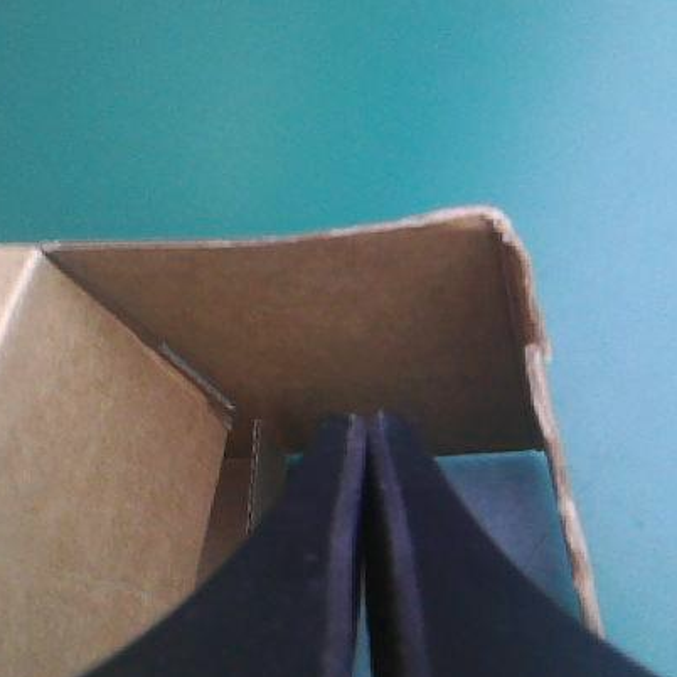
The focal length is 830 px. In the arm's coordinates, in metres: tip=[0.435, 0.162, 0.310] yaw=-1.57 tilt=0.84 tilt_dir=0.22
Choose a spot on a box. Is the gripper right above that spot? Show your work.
Box: pixel (167, 391)
Where the gripper would land: (490, 589)
Gap right in the picture ~ -0.081 m
Gap up in the picture ~ 0.045 m
Picture right, in the arm's axes = (cos(yaw), sin(yaw)) = (cos(-1.57), sin(-1.57)) = (0.001, -1.000)
Picture up, in the arm's axes = (-sin(yaw), cos(yaw)) = (1.000, 0.001)
Move = gap right * picture right + gap up * picture up = -0.081 * (0.001, -1.000) + 0.045 * (1.000, 0.001) = (0.045, 0.081) m
Target = tip + move = (0.435, 0.162) + (0.045, 0.081) = (0.480, 0.243) m
Length of the move = sqrt(0.045**2 + 0.081**2) = 0.093 m
Lined up (within 0.02 m)? 0.093 >= 0.02, so no
